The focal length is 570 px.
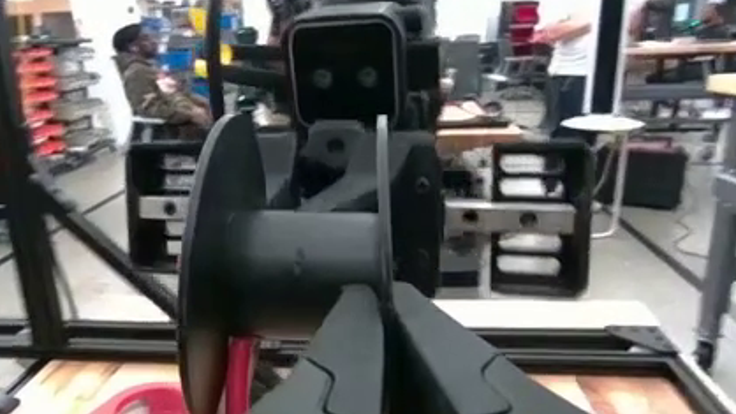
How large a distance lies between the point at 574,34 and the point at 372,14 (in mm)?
3569

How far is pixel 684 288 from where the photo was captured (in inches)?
111.00

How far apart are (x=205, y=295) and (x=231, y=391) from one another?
0.025 meters

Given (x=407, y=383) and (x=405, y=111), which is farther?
(x=405, y=111)

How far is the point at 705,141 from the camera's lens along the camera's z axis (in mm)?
4951

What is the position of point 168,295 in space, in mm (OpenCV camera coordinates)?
(-239, 105, 658)

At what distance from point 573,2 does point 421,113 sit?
11.652 feet

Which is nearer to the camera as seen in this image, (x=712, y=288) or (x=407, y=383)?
(x=407, y=383)

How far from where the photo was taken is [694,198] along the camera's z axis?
4182mm

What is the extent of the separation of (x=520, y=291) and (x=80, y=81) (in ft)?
18.831

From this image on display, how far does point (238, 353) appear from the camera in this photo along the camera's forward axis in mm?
120

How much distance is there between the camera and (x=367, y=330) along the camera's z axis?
0.081m

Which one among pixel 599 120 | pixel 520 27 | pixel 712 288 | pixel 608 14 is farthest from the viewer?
pixel 520 27

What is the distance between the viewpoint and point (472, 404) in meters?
0.063

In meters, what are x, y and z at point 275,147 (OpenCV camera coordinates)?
(-0.035, -0.023, 0.212)

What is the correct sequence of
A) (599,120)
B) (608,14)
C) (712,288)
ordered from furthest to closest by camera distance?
1. (599,120)
2. (608,14)
3. (712,288)

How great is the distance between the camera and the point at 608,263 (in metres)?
3.128

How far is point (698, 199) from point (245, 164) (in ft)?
15.216

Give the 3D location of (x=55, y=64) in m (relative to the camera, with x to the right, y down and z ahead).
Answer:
(-2.830, -1.293, 4.911)

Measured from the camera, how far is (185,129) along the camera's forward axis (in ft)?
12.481

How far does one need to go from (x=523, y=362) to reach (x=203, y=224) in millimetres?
606

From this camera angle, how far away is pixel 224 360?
117 millimetres

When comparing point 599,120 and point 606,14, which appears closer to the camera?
point 606,14
